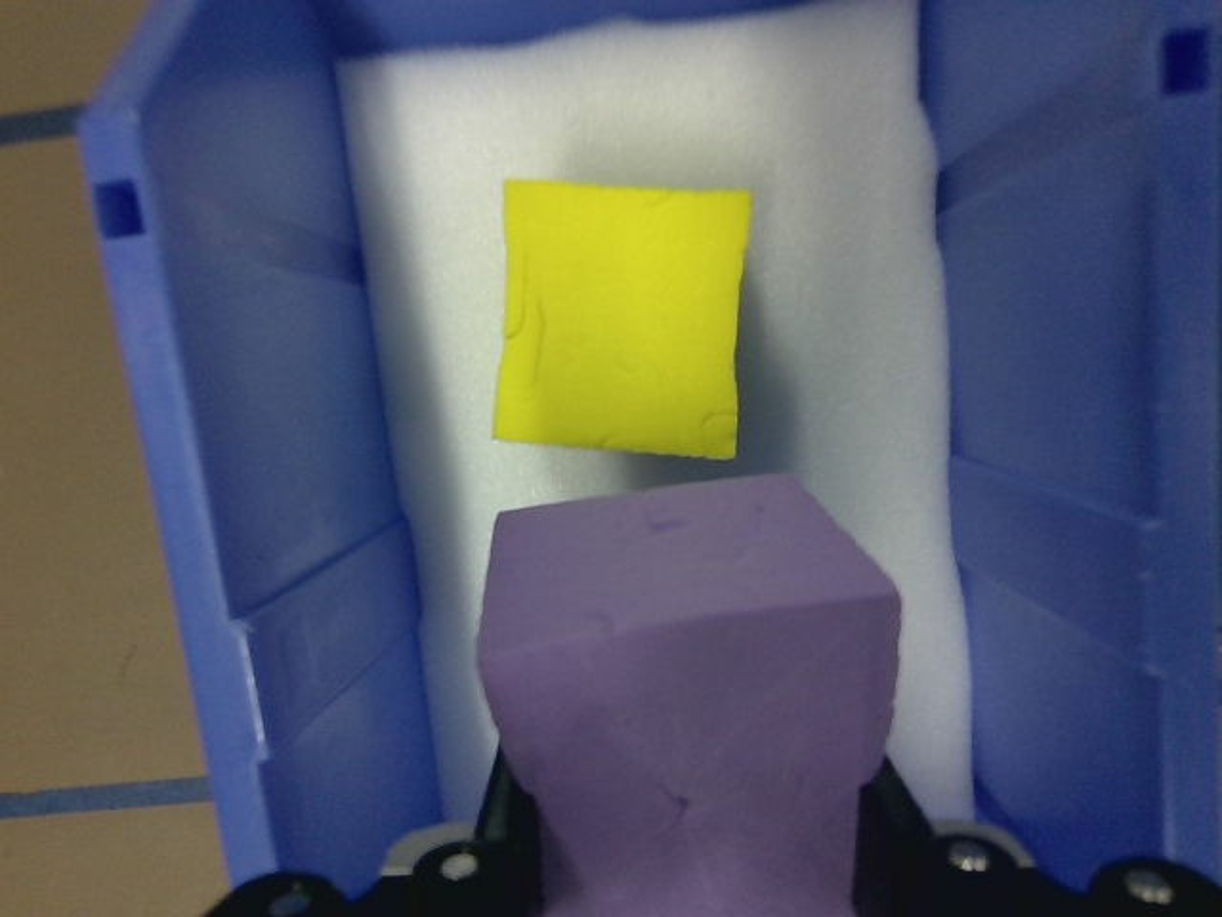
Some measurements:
Quick one: is the yellow block at (625, 276) under 10 cm wide? Yes or no?

Yes

From the camera's point of view, which is nearer: the yellow block at (625, 276) or the purple block at (690, 658)?

purple block

